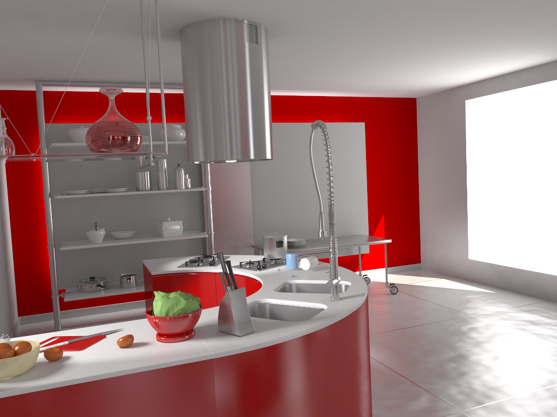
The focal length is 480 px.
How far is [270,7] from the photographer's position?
3090mm

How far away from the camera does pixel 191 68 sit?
3.36 m

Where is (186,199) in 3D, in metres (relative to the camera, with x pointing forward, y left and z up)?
(5.72, 1.09, 0.11)

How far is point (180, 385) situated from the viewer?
68.3 inches

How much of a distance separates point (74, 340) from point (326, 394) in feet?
3.53

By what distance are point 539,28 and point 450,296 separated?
311 centimetres

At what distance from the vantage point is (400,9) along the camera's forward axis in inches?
128

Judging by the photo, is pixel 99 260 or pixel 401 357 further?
pixel 99 260

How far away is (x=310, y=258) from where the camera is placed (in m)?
3.15

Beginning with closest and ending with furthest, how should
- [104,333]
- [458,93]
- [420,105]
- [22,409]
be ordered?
[22,409]
[104,333]
[458,93]
[420,105]

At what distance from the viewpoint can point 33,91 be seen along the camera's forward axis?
17.5ft

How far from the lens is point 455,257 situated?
6.70 meters

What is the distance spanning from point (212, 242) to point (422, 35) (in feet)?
10.1

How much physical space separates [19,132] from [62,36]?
90.3 inches

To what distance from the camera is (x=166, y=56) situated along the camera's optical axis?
418 centimetres

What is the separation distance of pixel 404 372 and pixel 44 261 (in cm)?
409

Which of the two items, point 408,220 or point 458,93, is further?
point 408,220

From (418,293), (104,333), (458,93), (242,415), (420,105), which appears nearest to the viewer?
(242,415)

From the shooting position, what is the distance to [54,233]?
522cm

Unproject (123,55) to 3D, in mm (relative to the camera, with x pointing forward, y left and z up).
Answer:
(4056, 1306, 1292)

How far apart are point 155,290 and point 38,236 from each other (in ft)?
8.87

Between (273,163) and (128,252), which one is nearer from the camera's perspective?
(128,252)

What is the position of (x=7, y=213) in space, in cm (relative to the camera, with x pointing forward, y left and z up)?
(522, 293, -5)
